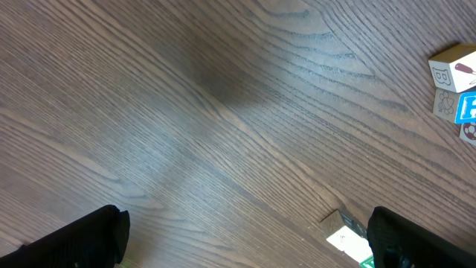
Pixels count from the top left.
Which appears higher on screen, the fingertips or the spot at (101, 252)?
the fingertips
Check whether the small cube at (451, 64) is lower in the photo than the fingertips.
no
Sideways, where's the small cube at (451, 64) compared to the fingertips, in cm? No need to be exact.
18 cm right
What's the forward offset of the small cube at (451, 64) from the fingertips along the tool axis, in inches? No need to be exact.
6 in
